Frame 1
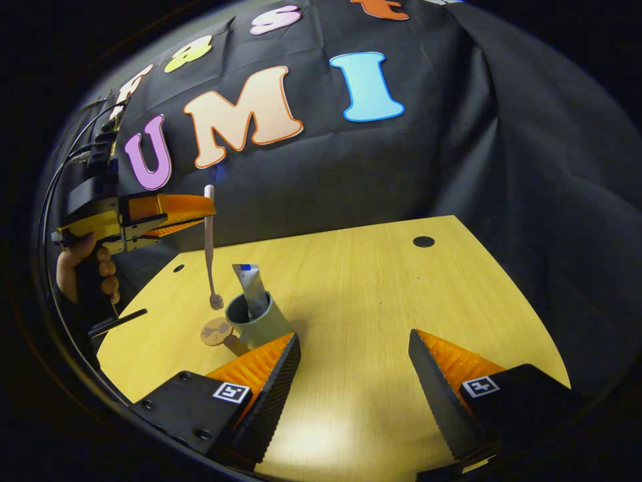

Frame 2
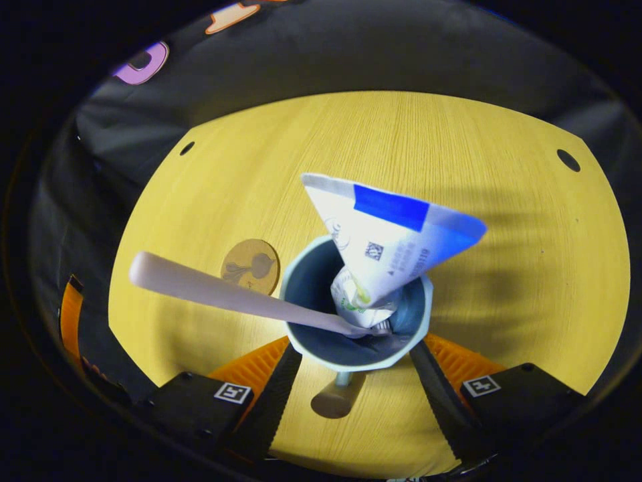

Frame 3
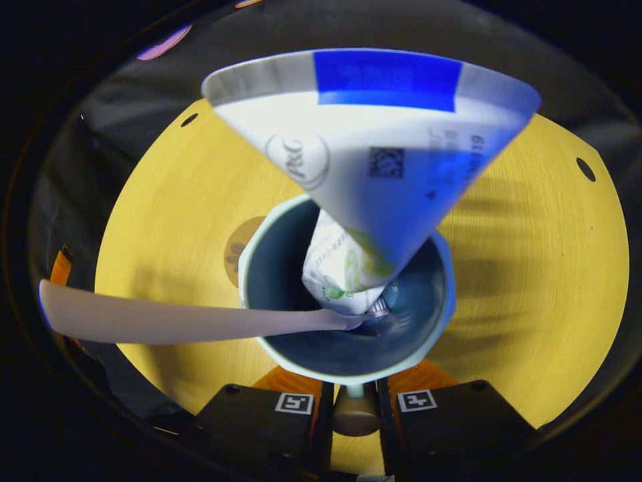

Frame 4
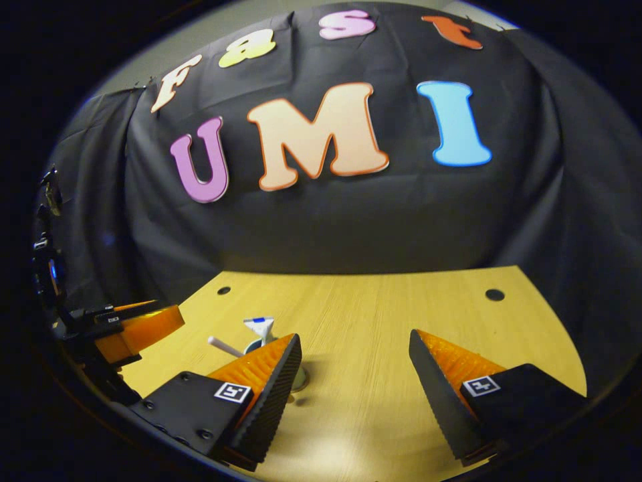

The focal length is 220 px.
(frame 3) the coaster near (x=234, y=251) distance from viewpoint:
229mm
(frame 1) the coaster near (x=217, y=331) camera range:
376mm
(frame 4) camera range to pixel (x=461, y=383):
61mm
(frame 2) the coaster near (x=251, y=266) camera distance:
253mm
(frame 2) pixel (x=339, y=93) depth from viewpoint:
356mm
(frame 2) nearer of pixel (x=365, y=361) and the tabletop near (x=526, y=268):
pixel (x=365, y=361)
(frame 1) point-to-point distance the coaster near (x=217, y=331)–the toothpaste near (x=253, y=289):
215mm
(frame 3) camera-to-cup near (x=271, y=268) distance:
104mm
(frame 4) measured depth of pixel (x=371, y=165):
500mm
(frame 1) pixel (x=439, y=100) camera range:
400mm
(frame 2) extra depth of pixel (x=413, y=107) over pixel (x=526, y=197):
110mm
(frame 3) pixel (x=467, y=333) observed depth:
149mm
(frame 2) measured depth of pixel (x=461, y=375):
68mm
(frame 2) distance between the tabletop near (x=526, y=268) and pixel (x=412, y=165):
201mm
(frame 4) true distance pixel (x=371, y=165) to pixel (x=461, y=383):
533mm
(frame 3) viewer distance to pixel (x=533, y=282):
138mm
